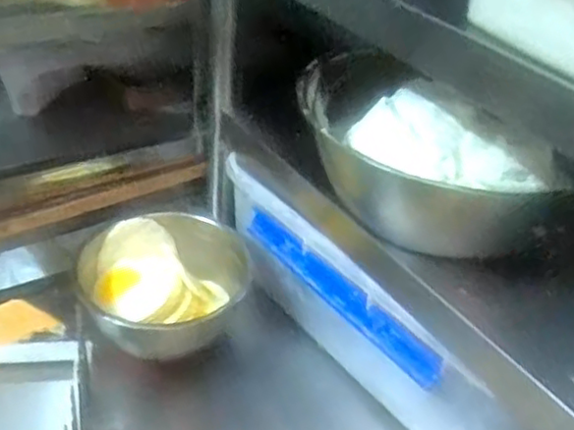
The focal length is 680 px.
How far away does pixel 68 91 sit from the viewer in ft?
2.867

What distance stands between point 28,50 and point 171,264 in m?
0.329

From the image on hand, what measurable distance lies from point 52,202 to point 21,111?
0.646ft

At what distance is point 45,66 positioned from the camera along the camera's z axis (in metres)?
0.838

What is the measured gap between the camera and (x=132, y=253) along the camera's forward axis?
726 millimetres

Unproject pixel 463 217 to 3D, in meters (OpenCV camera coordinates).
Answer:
(0.138, 0.002, 0.530)

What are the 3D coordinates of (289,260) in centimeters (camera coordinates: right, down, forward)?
(0.2, 4.5, 67.5)

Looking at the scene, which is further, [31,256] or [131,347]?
[31,256]

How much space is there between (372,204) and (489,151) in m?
0.112

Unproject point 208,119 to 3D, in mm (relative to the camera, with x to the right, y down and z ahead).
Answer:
(-90, -110, 785)

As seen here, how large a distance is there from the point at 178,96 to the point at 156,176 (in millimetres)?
161

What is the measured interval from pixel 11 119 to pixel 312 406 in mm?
528

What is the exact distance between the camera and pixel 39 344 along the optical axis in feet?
2.229

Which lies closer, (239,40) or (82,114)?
(239,40)

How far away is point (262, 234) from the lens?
70.7 cm

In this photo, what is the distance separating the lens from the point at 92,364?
0.675m

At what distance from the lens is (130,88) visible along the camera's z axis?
897 millimetres

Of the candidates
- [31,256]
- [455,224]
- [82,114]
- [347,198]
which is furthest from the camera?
[31,256]

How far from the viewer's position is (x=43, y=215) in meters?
0.737

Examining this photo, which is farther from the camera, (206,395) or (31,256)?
(31,256)

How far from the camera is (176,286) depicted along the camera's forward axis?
0.679 m

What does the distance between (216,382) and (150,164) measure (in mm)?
261

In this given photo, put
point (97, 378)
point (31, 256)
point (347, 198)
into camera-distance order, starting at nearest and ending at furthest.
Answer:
point (347, 198), point (97, 378), point (31, 256)
